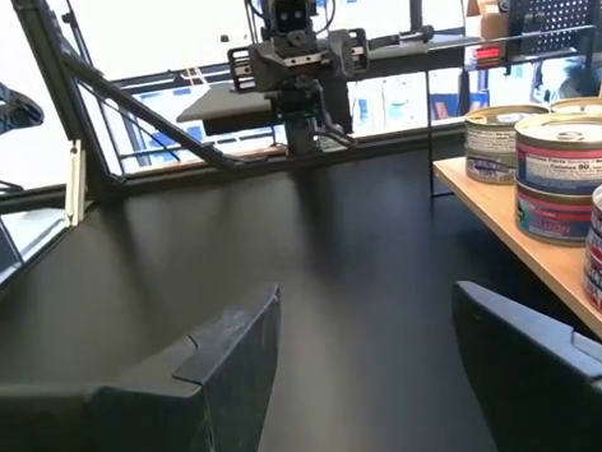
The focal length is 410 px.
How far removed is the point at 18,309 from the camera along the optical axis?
44.3 centimetres

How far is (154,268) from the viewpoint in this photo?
0.471m

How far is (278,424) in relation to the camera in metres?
0.259

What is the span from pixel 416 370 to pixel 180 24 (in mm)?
3231

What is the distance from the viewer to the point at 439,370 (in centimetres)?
27.3

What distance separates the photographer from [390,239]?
0.441 meters

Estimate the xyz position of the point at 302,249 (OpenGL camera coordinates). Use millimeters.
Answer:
(3, -26, -454)

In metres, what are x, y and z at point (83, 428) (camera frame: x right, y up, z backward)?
(-0.019, -0.017, -0.037)

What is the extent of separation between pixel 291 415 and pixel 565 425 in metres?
0.227

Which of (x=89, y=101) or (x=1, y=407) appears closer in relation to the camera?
(x=1, y=407)

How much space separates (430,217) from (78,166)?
0.561 meters

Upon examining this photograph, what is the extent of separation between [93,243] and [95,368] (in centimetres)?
26.7

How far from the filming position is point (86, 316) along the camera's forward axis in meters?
0.409

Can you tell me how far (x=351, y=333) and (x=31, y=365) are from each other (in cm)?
26.4

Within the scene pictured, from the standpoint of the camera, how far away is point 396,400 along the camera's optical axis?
259 millimetres

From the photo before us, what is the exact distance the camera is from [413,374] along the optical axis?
27.4cm

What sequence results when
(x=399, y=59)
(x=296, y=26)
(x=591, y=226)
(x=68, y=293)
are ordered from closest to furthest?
(x=591, y=226), (x=68, y=293), (x=296, y=26), (x=399, y=59)

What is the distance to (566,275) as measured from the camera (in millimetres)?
270

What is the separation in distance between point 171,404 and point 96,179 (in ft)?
2.504

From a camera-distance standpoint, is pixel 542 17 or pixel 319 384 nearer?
pixel 319 384

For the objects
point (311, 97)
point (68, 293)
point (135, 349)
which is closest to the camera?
point (135, 349)

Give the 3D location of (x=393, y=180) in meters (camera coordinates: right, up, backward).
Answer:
(0.135, 0.065, -0.594)

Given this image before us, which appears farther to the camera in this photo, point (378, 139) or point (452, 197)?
point (378, 139)
